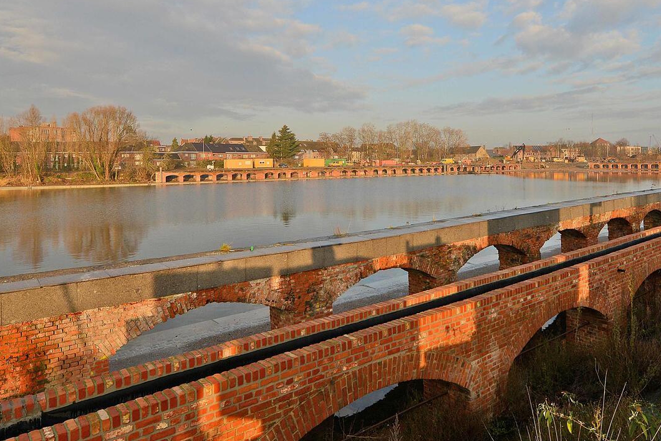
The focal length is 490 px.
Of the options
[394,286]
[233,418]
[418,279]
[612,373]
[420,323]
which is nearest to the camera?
[233,418]

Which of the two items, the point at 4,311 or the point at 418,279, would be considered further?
the point at 418,279

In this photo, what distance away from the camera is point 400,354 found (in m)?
5.18

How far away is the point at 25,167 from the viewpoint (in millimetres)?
70439

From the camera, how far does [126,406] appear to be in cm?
371

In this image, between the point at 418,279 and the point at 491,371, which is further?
the point at 418,279

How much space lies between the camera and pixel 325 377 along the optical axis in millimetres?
4666

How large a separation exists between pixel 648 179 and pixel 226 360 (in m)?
86.0

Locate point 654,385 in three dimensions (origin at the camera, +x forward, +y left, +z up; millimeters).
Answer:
(6637, -4656, -2363)

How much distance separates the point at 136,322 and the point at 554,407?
6.25m

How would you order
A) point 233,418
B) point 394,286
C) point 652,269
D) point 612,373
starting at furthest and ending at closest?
point 394,286 → point 652,269 → point 612,373 → point 233,418

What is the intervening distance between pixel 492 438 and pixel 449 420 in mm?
1280

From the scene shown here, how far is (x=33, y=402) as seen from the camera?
14.4ft

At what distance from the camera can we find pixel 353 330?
5826 mm

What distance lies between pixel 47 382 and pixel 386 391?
15.9 ft

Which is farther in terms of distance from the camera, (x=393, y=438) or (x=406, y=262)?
(x=406, y=262)

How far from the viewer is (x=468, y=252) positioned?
1196 cm

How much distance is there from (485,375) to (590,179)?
74239 mm

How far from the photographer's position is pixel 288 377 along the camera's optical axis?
442cm

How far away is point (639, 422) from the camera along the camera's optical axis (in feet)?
11.4

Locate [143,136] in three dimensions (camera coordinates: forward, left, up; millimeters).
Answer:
(82297, 29054, 13752)

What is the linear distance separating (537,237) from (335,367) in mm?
10537

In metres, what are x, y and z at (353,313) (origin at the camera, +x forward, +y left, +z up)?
(5.96, -0.32, -1.09)
